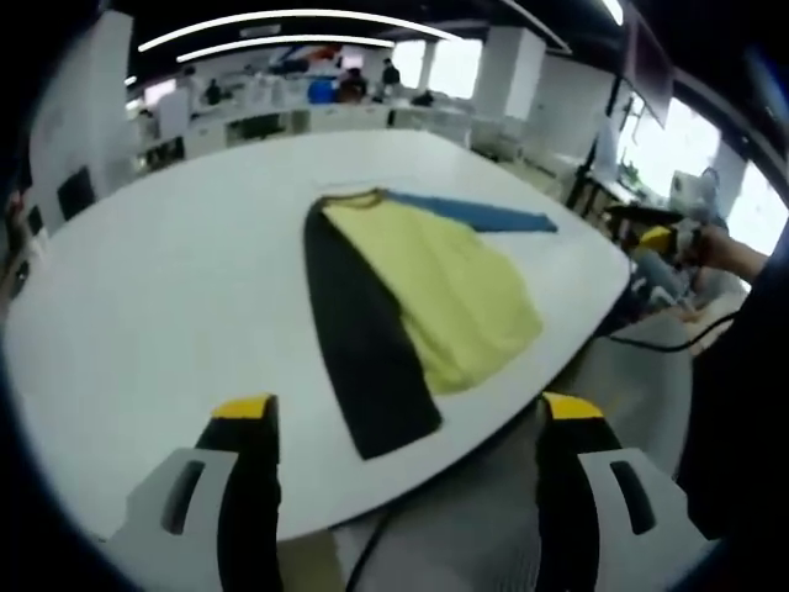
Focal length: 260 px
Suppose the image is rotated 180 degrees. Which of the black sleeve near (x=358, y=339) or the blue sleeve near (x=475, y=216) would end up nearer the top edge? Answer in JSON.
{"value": "the black sleeve"}
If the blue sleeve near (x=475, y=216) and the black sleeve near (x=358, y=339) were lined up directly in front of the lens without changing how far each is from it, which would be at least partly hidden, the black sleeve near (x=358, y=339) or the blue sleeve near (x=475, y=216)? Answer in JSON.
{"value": "the blue sleeve"}
